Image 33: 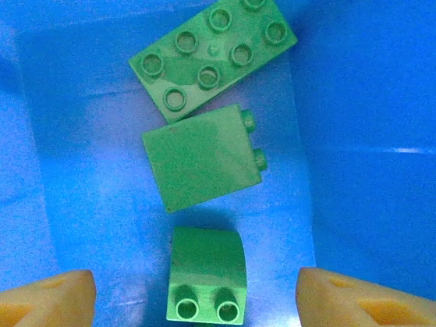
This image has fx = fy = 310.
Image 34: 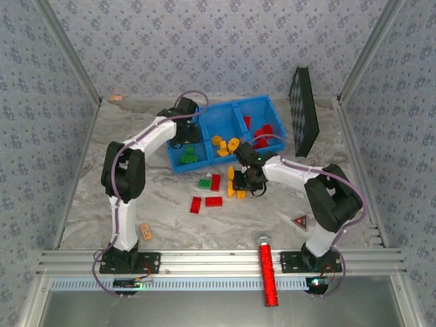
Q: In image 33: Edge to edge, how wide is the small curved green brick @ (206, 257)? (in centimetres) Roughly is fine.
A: about 3 centimeters
